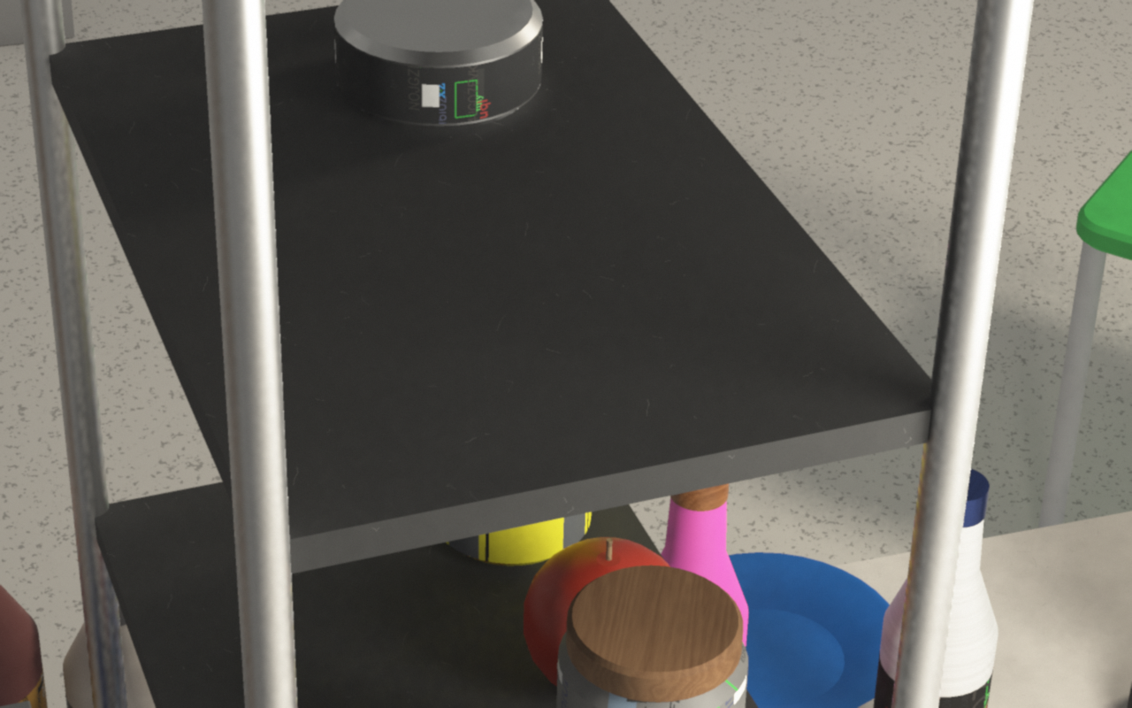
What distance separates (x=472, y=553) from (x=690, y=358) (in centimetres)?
31.3

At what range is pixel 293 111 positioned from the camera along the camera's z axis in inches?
41.57

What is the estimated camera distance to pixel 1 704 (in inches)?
51.49

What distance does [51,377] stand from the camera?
3381 millimetres

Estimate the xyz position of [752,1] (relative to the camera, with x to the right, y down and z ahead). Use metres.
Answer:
(0.312, -0.591, 4.351)

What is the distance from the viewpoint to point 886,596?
1601 millimetres

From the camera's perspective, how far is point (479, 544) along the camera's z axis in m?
1.193

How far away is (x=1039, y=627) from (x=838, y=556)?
1.527 meters

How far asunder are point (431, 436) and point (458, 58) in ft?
0.700

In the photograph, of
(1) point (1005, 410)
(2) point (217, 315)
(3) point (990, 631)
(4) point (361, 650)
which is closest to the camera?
(2) point (217, 315)

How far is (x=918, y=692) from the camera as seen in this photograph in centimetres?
95.2

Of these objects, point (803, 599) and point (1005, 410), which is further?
point (1005, 410)

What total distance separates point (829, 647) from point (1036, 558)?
6.63 inches

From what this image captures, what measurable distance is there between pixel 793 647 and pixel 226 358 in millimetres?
833

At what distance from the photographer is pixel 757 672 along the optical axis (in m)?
1.533

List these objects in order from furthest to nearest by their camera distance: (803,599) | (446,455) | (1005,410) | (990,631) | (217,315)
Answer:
(1005,410) > (803,599) > (990,631) > (217,315) > (446,455)

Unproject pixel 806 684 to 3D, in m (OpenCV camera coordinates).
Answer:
(0.141, 0.194, 1.525)

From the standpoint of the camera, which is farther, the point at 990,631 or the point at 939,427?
the point at 990,631

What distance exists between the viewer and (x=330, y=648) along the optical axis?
1.152 meters

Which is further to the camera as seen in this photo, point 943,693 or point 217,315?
point 943,693

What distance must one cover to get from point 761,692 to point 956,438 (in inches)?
25.67

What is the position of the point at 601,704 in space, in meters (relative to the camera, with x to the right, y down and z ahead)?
(0.013, 0.131, 0.975)

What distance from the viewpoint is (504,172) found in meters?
1.018
